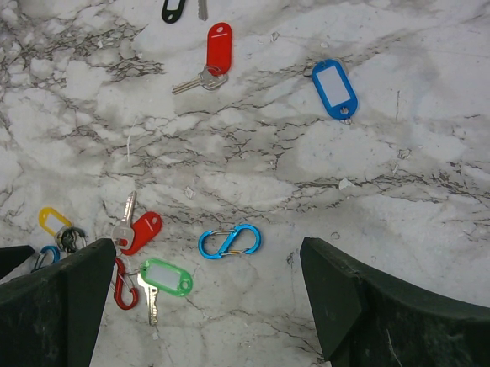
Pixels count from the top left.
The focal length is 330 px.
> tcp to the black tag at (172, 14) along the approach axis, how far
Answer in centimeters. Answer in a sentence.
To be level with the black tag at (172, 14), the gripper must still advance 25.0 centimeters.
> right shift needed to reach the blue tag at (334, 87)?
Yep.
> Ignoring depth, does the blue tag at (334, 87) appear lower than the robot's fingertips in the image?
Nope.
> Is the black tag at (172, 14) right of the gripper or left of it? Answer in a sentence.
With the gripper as reference, the black tag at (172, 14) sits to the left.
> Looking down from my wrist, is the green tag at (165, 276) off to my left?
Yep.
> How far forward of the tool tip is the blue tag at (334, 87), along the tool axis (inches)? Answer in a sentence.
In the pointing direction, the distance still to close between the jaws and the blue tag at (334, 87) is 5.4 inches.
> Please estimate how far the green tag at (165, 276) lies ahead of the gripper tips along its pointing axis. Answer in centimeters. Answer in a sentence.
In the pointing direction, the distance still to close between the jaws and the green tag at (165, 276) is 4.8 centimeters.
